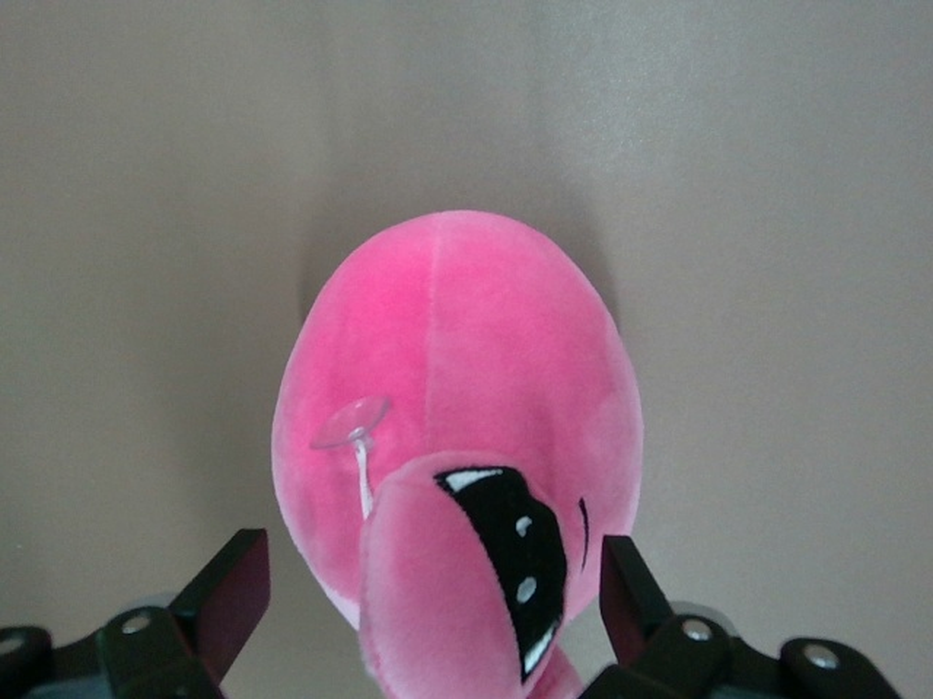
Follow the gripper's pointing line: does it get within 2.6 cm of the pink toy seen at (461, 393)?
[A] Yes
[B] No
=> [B]
